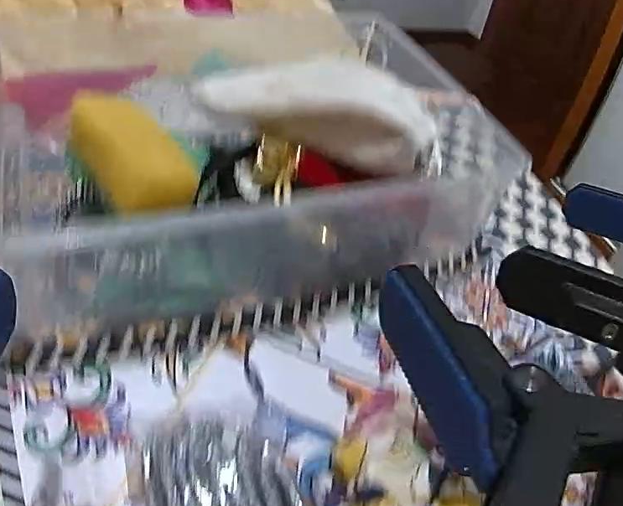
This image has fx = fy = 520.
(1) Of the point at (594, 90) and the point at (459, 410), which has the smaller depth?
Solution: The point at (459, 410)
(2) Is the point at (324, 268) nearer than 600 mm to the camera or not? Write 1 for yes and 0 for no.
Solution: 1
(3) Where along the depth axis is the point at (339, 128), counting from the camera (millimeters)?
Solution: 232 mm
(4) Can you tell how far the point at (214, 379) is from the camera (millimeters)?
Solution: 215 mm
